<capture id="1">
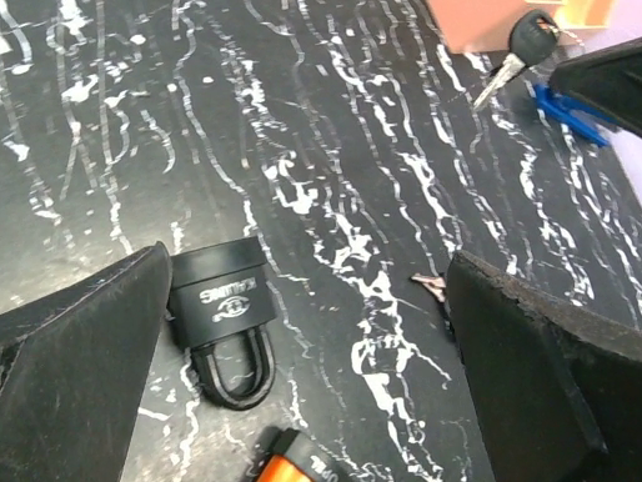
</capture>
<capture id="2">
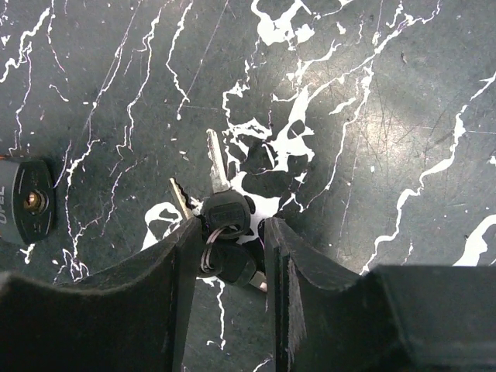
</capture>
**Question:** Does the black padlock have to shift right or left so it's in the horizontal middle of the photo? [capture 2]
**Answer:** right

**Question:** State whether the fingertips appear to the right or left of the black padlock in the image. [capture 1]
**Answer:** right

